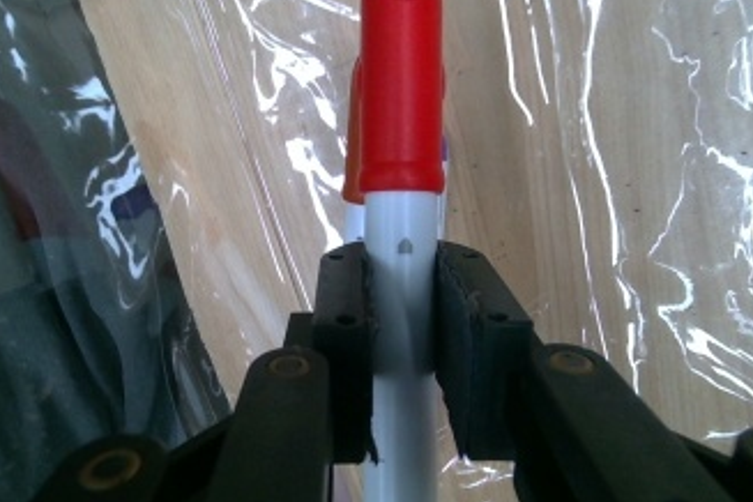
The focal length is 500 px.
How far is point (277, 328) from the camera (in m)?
0.189
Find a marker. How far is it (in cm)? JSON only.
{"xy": [401, 178], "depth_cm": 9.6}
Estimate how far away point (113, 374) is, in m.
0.220
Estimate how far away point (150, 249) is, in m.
0.200
